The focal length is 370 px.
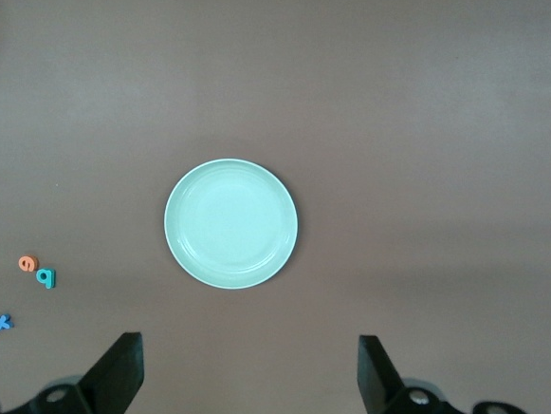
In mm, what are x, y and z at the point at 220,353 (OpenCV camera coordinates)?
(-91, 244, 607)

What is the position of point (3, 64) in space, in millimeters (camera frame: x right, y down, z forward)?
(-405, -213, 546)

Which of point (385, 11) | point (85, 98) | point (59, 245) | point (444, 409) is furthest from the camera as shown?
point (59, 245)

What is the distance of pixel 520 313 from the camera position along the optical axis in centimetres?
57.2

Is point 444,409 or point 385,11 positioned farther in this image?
point 385,11

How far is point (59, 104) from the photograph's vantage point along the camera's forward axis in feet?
1.81

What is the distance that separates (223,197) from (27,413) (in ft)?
1.51

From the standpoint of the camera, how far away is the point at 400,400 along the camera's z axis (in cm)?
10.3

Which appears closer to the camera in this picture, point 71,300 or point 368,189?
point 368,189

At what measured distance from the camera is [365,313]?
583mm

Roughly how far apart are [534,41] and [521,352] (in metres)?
0.47

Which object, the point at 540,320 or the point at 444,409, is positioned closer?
the point at 444,409

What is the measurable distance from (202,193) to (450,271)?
1.320ft

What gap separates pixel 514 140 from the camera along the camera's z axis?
532 mm

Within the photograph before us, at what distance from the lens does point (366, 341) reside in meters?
0.15

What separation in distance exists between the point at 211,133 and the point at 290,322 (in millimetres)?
322

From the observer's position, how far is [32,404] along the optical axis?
0.10m

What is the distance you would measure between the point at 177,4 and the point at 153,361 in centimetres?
56.1

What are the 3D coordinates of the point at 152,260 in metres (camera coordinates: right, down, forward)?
(-0.197, 0.086, 0.586)

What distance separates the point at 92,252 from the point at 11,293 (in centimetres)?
16.2

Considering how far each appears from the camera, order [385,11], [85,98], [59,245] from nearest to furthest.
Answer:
[385,11] < [85,98] < [59,245]

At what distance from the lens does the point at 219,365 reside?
61.0 cm

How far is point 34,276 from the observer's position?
23.61 inches
